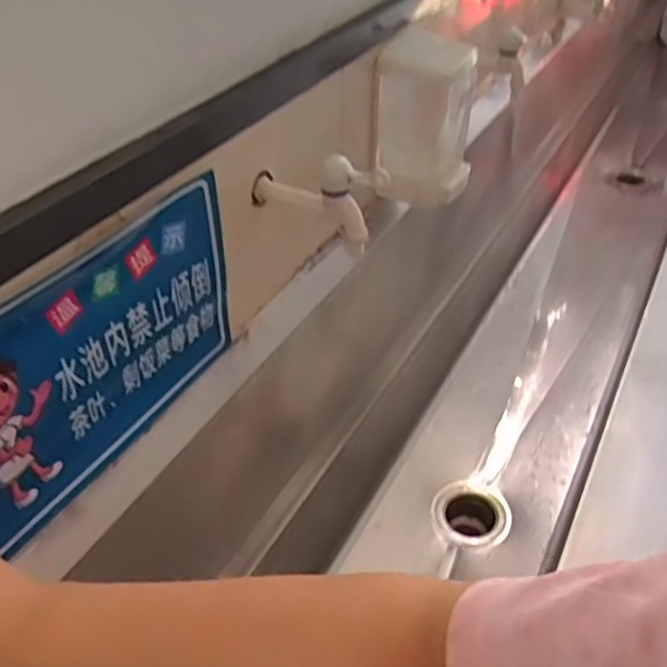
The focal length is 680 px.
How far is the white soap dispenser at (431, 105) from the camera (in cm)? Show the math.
Endpoints: (429, 30), (417, 207)
True size ≈ 23.2 cm
Size in the image = √((429 − 417)² + (207 − 30)²) = 177 px
Distance = focal length × true size / size in the image = 680 × 23.2 / 177 = 89.1 cm
